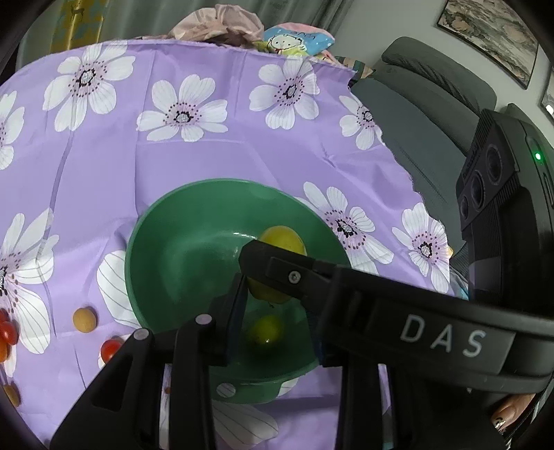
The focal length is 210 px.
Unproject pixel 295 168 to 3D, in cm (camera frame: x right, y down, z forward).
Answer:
(4.0, -13.0, 46.4)

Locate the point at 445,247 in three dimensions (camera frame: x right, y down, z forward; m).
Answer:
(0.450, 0.056, 0.439)

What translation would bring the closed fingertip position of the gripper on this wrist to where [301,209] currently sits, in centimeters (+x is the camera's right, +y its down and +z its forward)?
(2.7, -5.4, 10.9)

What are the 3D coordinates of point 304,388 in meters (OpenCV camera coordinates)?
(0.026, 0.162, 0.166)

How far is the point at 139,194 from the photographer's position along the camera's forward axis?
24.4cm

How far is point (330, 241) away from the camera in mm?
223

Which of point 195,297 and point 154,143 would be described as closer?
point 195,297

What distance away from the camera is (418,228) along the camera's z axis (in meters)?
0.490

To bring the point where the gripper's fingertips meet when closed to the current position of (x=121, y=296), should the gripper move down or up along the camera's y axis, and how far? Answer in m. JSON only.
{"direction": "down", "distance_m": 0.030}

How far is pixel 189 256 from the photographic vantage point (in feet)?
0.727

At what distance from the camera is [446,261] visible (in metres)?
0.433

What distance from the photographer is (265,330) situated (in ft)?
0.572

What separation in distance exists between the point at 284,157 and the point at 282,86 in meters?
0.230

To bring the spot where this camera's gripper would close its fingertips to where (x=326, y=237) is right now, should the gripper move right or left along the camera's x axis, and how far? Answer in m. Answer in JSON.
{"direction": "right", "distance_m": 0.053}

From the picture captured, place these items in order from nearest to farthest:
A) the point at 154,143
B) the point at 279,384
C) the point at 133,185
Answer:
the point at 279,384
the point at 133,185
the point at 154,143

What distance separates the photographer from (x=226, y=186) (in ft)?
0.741

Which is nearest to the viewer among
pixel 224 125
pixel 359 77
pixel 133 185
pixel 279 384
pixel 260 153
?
pixel 279 384

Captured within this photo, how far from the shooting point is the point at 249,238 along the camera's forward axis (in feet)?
0.872

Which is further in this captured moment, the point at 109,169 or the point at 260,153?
the point at 260,153

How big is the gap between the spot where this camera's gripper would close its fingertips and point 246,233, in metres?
0.143

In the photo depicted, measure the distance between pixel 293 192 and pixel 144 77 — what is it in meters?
0.449

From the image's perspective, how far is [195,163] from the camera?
0.339 meters

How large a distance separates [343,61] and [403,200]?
29.22 inches

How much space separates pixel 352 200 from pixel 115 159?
0.505 meters

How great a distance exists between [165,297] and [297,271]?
0.525 feet

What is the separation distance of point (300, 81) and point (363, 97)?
0.884ft

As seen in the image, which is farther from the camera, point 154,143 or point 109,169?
point 154,143
